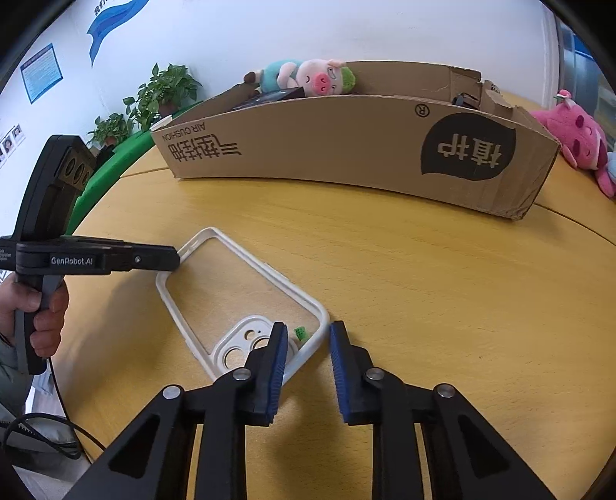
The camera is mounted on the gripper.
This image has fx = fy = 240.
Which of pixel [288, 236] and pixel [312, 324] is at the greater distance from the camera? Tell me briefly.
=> Between pixel [288, 236] and pixel [312, 324], the one lying at greater depth is pixel [288, 236].
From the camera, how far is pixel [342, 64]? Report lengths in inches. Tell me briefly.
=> Relative to the camera, pixel [342, 64] sits at a depth of 11.6 inches.
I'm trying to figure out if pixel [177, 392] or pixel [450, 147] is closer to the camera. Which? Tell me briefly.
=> From the camera's viewpoint, the closer of pixel [177, 392] and pixel [450, 147] is pixel [177, 392].
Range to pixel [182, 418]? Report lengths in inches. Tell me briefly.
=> From the viewpoint of this photo, pixel [182, 418] is 2.3 inches away.
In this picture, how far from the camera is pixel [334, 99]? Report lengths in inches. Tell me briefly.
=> The depth of pixel [334, 99] is 5.3 inches.
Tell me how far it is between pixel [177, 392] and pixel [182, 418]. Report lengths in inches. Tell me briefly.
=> The distance of pixel [177, 392] from pixel [182, 418] is about 0.4 inches.
